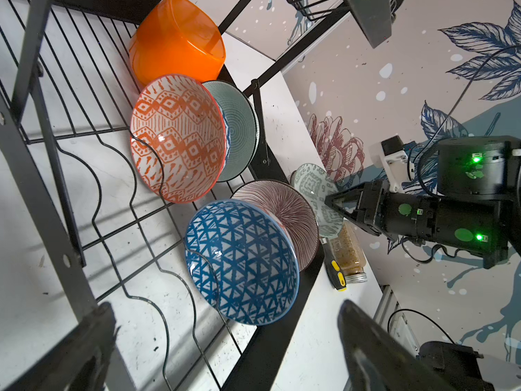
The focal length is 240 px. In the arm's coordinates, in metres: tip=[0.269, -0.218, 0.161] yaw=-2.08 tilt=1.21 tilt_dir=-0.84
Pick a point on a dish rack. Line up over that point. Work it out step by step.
Dish rack: at (111, 230)
Spot straight below the gripper: (99, 336)
Error right in the image ~ -0.013 m (measured in the arm's xy plane; from this camera angle, the point appears right of the landing spot)
Error up in the image ~ 0.079 m
Image right, in the arm's axes = (cos(yaw), sin(yaw)) = (cos(-2.08), sin(-2.08)) = (-0.487, -0.873)
Image up, in the arm's axes = (-sin(yaw), cos(yaw)) = (0.873, -0.487)
Move = error right * image right + error up * image up = -0.013 * (-0.487, -0.873) + 0.079 * (0.873, -0.487) = (0.075, -0.027) m
New position = tip + move = (0.269, -0.218) + (0.075, -0.027) = (0.344, -0.245) m
Length of the move = sqrt(0.075**2 + (-0.027)**2) = 0.080 m
Lined up before moving (within 0.02 m)? 0.080 >= 0.02, so no
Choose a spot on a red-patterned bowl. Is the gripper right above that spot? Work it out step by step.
Red-patterned bowl: at (176, 117)
Spot straight below the gripper: (99, 336)
Error right in the image ~ 0.010 m
Error up in the image ~ 0.197 m
Image right, in the arm's axes = (cos(yaw), sin(yaw)) = (cos(-2.08), sin(-2.08)) = (-0.487, -0.873)
Image up, in the arm's axes = (-sin(yaw), cos(yaw)) = (0.873, -0.487)
Move = error right * image right + error up * image up = 0.010 * (-0.487, -0.873) + 0.197 * (0.873, -0.487) = (0.167, -0.105) m
New position = tip + move = (0.269, -0.218) + (0.167, -0.105) = (0.436, -0.323) m
Length of the move = sqrt(0.167**2 + (-0.105)**2) = 0.197 m
Lined up (within 0.02 m)? 0.197 >= 0.02, so no
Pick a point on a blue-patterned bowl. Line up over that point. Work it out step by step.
Blue-patterned bowl: at (239, 240)
Spot straight below the gripper: (99, 336)
Error right in the image ~ 0.090 m
Error up in the image ~ 0.074 m
Image right, in the arm's axes = (cos(yaw), sin(yaw)) = (cos(-2.08), sin(-2.08)) = (-0.487, -0.873)
Image up, in the arm's axes = (-sin(yaw), cos(yaw)) = (0.873, -0.487)
Move = error right * image right + error up * image up = 0.090 * (-0.487, -0.873) + 0.074 * (0.873, -0.487) = (0.021, -0.115) m
New position = tip + move = (0.269, -0.218) + (0.021, -0.115) = (0.290, -0.333) m
Length of the move = sqrt(0.021**2 + (-0.115)**2) = 0.117 m
Lined up before moving (within 0.02 m)? 0.117 >= 0.02, so no
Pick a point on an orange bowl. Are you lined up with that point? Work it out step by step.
Orange bowl: at (176, 44)
Spot straight below the gripper: (99, 336)
Error right in the image ~ -0.022 m (measured in the arm's xy plane; from this camera angle, the point appears right of the landing spot)
Error up in the image ~ 0.244 m
Image right, in the arm's axes = (cos(yaw), sin(yaw)) = (cos(-2.08), sin(-2.08)) = (-0.487, -0.873)
Image up, in the arm's axes = (-sin(yaw), cos(yaw)) = (0.873, -0.487)
Move = error right * image right + error up * image up = -0.022 * (-0.487, -0.873) + 0.244 * (0.873, -0.487) = (0.224, -0.100) m
New position = tip + move = (0.269, -0.218) + (0.224, -0.100) = (0.493, -0.318) m
Length of the move = sqrt(0.224**2 + (-0.100)**2) = 0.245 m
Lined up (within 0.02 m)? 0.245 >= 0.02, so no
